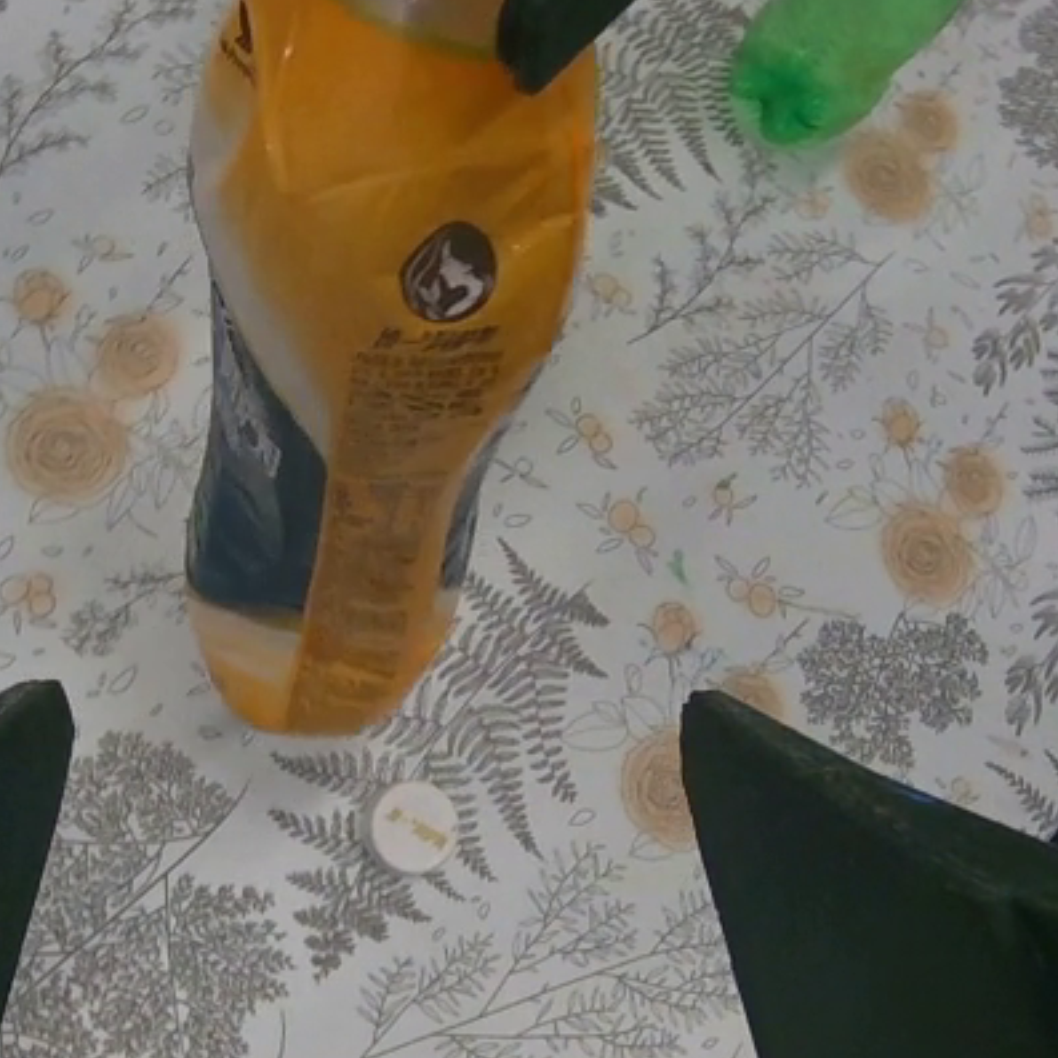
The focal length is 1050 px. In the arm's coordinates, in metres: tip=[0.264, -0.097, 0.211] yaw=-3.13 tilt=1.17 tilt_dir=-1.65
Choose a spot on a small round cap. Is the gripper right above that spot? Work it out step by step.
Small round cap: at (411, 816)
Spot straight below the gripper: (248, 807)
Error right in the image ≈ 0.050 m
Error up in the image ≈ -0.003 m
Image right, in the arm's axes = (cos(yaw), sin(yaw)) = (cos(-3.13), sin(-3.13)) = (-1.000, -0.012)
Image up, in the arm's axes = (-sin(yaw), cos(yaw)) = (0.012, -1.000)
Move = error right * image right + error up * image up = 0.050 * (-1.000, -0.012) + (-0.003) * (0.012, -1.000) = (-0.050, 0.002) m
Target = tip + move = (0.264, -0.097) + (-0.050, 0.002) = (0.214, -0.095) m
Distance to move = sqrt((-0.050)^2 + 0.002^2) = 0.050 m
Lined up (within 0.02 m)? 0.050 >= 0.02, so no
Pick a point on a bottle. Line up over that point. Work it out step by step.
Bottle: at (867, 1)
Spot straight below the gripper: (248, 807)
Error right in the image ≈ 0.204 m
Error up in the image ≈ 0.285 m
Image right, in the arm's axes = (cos(yaw), sin(yaw)) = (cos(-3.13), sin(-3.13)) = (-1.000, -0.012)
Image up, in the arm's axes = (-sin(yaw), cos(yaw)) = (0.012, -1.000)
Move = error right * image right + error up * image up = 0.204 * (-1.000, -0.012) + 0.285 * (0.012, -1.000) = (-0.201, -0.287) m
Target = tip + move = (0.264, -0.097) + (-0.201, -0.287) = (0.063, -0.384) m
Distance to move = sqrt((-0.201)^2 + (-0.287)^2) = 0.350 m
Lined up already (within 0.02 m)? 0.350 >= 0.02, so no
